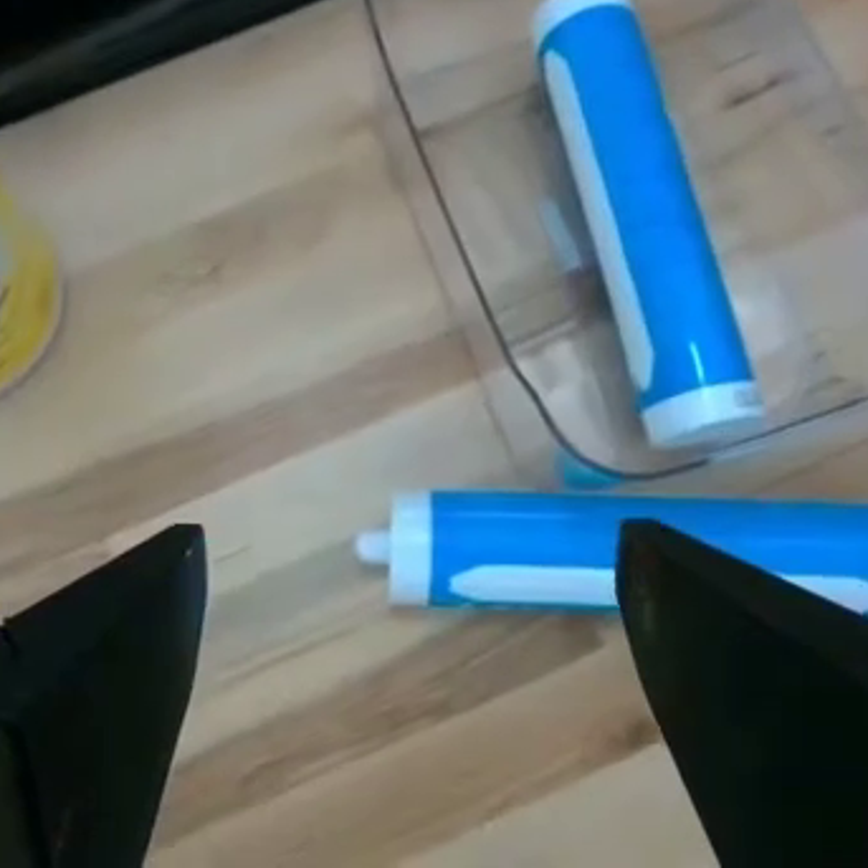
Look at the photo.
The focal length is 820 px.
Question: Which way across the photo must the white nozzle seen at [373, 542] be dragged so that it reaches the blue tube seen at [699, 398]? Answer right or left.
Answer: Right.

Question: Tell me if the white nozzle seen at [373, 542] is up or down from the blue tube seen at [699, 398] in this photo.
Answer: Down.

